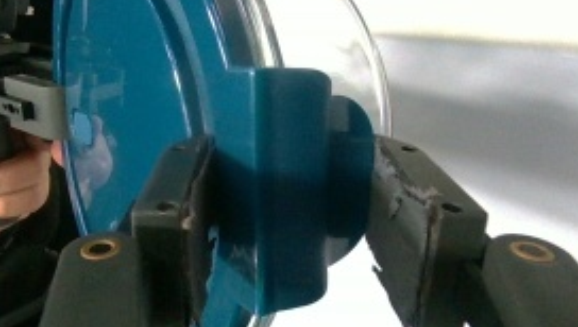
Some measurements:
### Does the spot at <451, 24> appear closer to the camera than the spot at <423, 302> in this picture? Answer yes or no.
no

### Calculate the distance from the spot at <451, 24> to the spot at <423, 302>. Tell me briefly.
Measured point to point, the spot at <451, 24> and the spot at <423, 302> are 26.6 cm apart.

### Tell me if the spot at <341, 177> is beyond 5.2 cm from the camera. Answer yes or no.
yes

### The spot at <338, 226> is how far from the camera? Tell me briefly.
The estimated depth of the spot at <338, 226> from the camera is 9.1 cm.

